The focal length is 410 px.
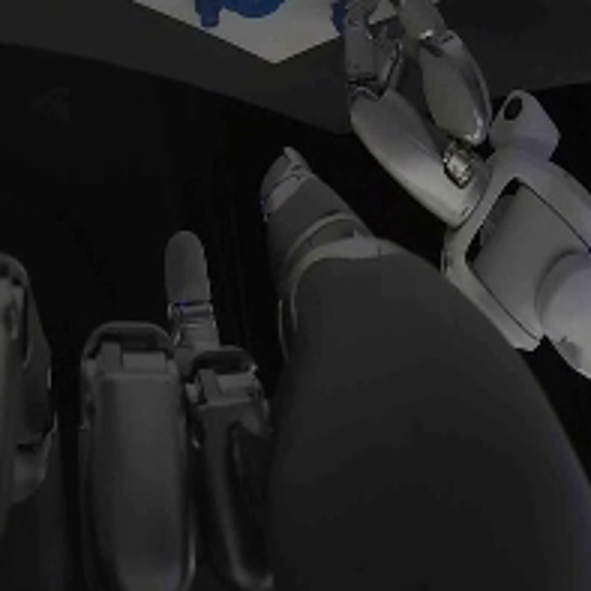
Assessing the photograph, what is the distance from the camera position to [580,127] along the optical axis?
3.429ft

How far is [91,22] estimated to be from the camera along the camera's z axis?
0.284 metres

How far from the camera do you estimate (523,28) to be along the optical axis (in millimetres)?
395

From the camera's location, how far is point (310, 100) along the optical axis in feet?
2.048

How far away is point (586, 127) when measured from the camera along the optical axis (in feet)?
3.443

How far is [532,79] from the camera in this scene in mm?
579

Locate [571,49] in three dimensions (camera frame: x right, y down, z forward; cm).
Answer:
(38.2, -27.5, 44.4)

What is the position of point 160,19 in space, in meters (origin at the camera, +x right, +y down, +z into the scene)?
(-0.118, -0.196, 0.313)

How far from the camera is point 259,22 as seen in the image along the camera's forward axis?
0.353 metres

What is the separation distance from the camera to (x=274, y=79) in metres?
0.516

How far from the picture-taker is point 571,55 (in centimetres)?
46.8

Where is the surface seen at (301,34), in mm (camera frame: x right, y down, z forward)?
(7, -219, 389)
